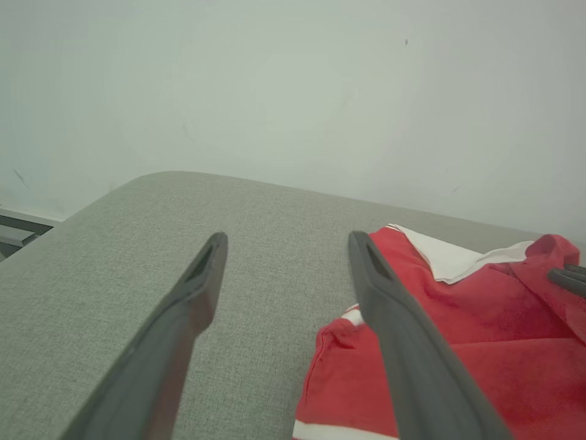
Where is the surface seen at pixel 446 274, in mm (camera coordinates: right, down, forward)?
(153, 55, 294)

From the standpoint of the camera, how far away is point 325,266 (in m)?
0.301

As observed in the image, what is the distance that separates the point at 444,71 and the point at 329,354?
0.562m

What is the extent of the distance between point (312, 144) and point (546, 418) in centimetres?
54.1

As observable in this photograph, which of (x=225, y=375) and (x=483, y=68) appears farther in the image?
(x=483, y=68)

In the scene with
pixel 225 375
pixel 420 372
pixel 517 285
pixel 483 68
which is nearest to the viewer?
pixel 420 372

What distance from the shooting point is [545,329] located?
0.218 meters

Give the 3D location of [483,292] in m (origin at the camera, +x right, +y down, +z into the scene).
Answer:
(0.164, 0.062, 0.251)

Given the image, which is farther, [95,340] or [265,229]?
[265,229]

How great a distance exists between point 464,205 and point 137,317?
2.149ft

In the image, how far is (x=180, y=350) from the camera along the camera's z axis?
70mm

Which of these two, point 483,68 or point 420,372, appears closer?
point 420,372

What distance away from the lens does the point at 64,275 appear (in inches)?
10.19

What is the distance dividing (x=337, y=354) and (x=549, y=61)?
0.648 meters

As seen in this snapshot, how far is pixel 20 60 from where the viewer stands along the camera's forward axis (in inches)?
23.67

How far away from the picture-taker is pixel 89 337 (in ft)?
0.681

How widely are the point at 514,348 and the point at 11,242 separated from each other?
1.020 meters

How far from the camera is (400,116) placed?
22.87 inches

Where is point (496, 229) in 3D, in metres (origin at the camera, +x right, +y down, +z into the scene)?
(0.313, 0.015, 0.455)

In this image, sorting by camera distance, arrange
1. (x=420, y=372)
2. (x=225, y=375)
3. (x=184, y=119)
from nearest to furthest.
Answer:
(x=420, y=372)
(x=225, y=375)
(x=184, y=119)

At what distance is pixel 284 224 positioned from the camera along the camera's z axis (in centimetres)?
36.6

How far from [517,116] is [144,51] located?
72.4cm

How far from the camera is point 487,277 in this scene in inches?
10.19
